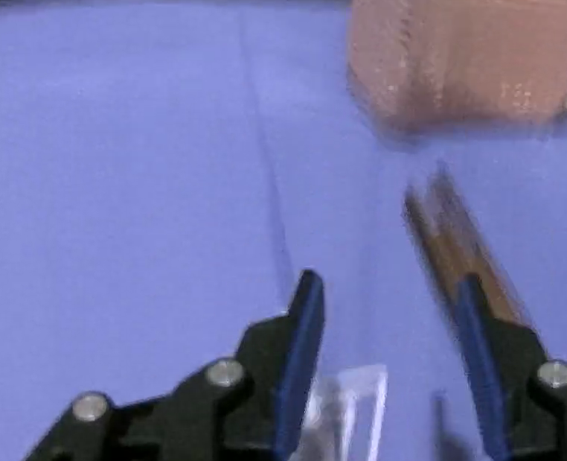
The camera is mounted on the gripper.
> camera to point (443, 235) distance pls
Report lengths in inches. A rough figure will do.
9
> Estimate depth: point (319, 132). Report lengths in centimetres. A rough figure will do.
27
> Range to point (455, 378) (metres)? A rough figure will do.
0.18
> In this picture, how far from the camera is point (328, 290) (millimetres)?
209
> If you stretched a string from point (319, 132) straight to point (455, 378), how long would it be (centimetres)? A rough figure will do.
16
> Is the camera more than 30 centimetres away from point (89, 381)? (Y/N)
N
